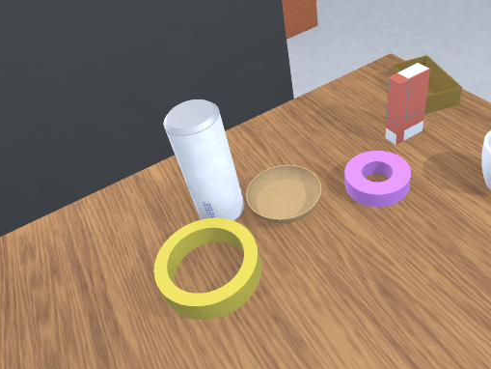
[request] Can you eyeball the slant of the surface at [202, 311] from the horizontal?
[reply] 90°.
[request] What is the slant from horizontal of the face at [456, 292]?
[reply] 0°.
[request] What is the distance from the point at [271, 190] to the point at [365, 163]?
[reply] 4.2 inches.
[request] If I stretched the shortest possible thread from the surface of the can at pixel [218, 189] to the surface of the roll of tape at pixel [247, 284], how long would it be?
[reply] 0.2 inches.
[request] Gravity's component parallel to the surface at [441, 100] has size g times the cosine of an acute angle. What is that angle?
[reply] 0°.
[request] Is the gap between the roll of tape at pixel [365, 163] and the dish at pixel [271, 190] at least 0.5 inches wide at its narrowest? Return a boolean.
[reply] True
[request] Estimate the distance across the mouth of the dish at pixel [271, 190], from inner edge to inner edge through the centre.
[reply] 3.1 inches.
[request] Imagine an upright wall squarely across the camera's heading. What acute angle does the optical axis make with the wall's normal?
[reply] 43°.
